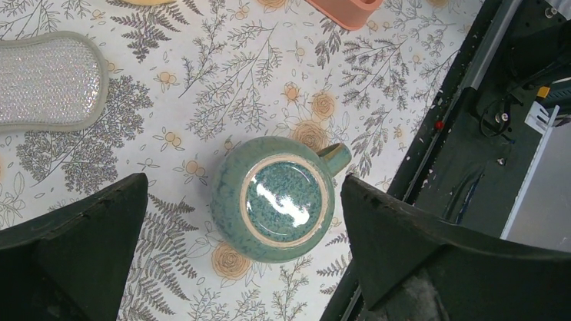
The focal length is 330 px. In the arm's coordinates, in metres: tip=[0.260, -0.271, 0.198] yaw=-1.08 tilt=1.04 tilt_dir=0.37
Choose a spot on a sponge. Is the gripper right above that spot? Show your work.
Sponge: pixel (11, 87)
Going straight down, the gripper lands at: (212, 185)
Error right in the image ≈ -0.173 m
Error up in the image ≈ 0.083 m
Image right, in the arm's axes = (cos(yaw), sin(yaw)) = (cos(-1.08), sin(-1.08)) = (0.471, -0.882)
Image up, in the arm's axes = (-sin(yaw), cos(yaw)) = (0.882, 0.471)
Move = error right × image right + error up × image up = -0.173 × (0.471, -0.882) + 0.083 × (0.882, 0.471) = (-0.008, 0.192) m
Goal = tip + move = (0.260, -0.271) + (-0.008, 0.192) = (0.252, -0.079) m
Length of the move = √((-0.008)² + 0.192²) = 0.192 m
Lined up (within 0.02 m)? 0.192 ≥ 0.02, so no
